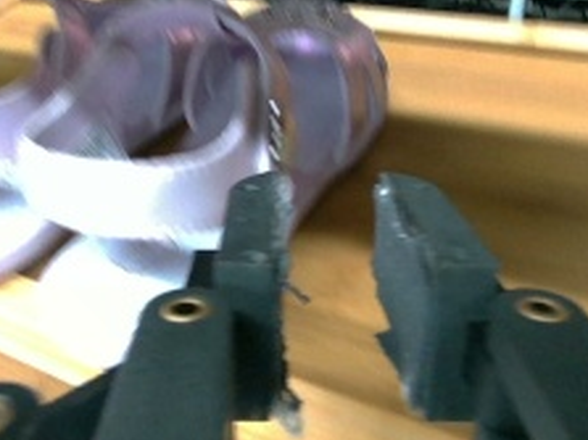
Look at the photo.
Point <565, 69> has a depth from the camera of two hundred thirty-nine millimetres.
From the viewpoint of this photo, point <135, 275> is one hundred sixty-six millimetres away.
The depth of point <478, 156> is two hundred five millimetres.
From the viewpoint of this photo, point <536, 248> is one hundred seventy-one millimetres away.
